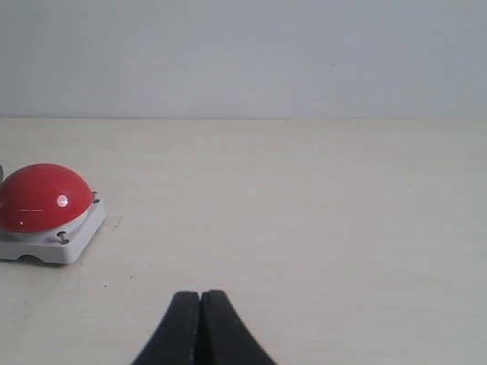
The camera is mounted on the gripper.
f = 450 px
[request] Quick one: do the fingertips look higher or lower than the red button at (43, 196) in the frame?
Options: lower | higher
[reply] lower
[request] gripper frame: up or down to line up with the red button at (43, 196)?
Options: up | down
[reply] down
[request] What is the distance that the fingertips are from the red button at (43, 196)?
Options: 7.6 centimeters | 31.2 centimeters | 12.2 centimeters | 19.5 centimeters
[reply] 31.2 centimeters
